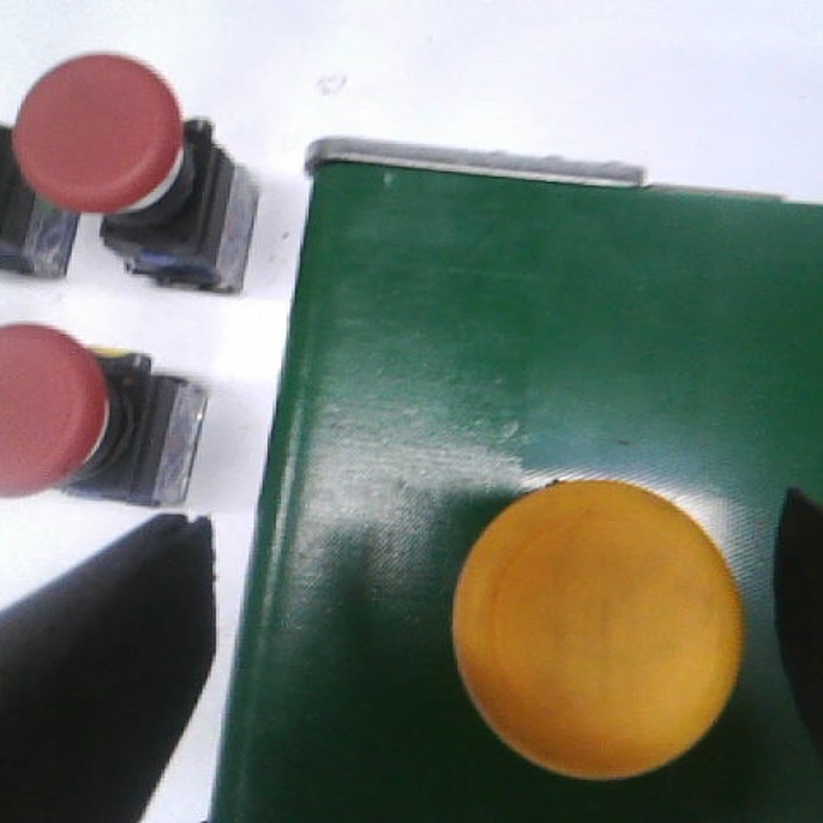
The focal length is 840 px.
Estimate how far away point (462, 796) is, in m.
0.175
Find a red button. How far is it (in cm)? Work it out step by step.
Position in the image: (24, 384)
Edge pixels: (27, 324), (27, 492)
Size in pixels = 492 - 324 = 168 px
Actual size ≈ 3.7 cm
Distance = focal length * actual size / size in pixels = 840 * 3.7 / 168 = 18.5 cm
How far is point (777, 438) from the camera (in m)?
0.186
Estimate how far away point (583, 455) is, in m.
0.186
